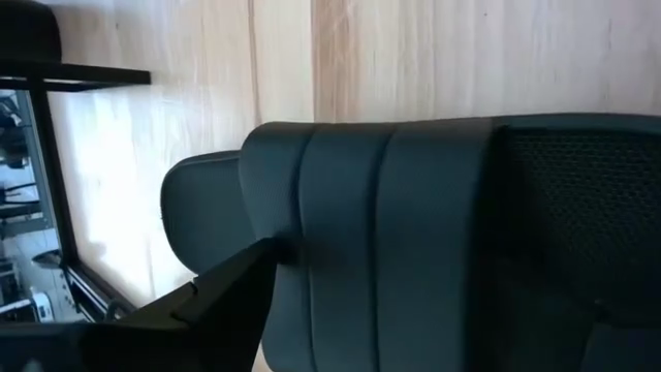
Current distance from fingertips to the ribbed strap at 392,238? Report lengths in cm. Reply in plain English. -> The separation between the fingertips and the ribbed strap at 392,238 measures 1.8 cm.
